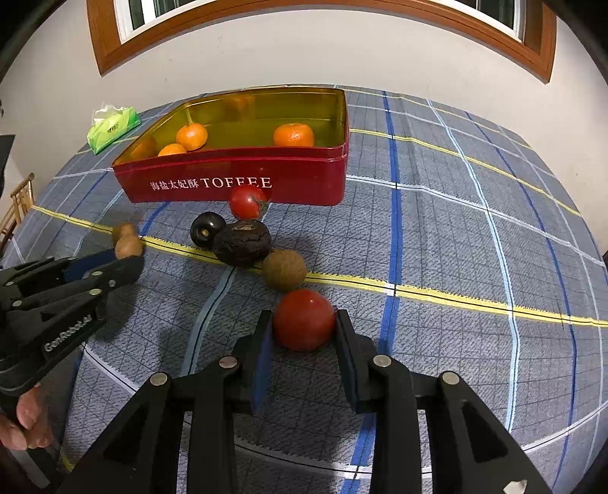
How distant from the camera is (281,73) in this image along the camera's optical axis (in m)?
0.499

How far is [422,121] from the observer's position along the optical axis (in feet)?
0.987

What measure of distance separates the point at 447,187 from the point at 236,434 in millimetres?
268

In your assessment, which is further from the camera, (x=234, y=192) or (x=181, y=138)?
(x=181, y=138)

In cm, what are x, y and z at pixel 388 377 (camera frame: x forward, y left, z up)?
(6.8, -2.9, -4.0)

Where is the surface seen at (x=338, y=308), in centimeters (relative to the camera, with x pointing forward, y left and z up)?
(13.4, -2.1, -3.0)

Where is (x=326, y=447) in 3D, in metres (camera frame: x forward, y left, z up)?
(0.090, -0.012, -0.097)

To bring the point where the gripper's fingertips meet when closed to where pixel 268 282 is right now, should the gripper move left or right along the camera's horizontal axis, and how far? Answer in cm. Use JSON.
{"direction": "left", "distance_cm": 2.1}

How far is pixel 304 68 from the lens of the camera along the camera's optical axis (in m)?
0.479

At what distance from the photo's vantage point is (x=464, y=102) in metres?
0.431

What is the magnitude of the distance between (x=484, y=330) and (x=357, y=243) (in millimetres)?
111

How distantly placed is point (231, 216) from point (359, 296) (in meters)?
0.117

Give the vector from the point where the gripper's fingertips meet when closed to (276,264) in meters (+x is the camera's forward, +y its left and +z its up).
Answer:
(0.001, 0.015, 0.033)

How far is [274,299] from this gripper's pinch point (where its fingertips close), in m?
0.023

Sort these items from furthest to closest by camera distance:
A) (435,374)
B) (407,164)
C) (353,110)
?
(353,110), (407,164), (435,374)

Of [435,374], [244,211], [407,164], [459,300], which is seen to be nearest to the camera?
[435,374]

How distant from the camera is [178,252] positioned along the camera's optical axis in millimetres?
162

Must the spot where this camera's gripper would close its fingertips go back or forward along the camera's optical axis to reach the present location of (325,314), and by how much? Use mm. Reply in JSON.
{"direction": "back", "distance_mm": 21}

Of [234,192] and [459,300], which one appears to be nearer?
[459,300]

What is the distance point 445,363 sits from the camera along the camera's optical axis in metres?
0.109

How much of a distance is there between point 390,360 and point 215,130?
1.128 feet

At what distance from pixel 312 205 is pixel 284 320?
0.106m

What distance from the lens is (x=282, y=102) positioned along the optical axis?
26.5 centimetres

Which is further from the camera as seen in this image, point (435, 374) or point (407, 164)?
point (407, 164)

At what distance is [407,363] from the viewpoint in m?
0.112

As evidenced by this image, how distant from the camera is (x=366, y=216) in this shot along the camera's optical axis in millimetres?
175

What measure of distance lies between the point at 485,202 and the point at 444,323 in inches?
6.18
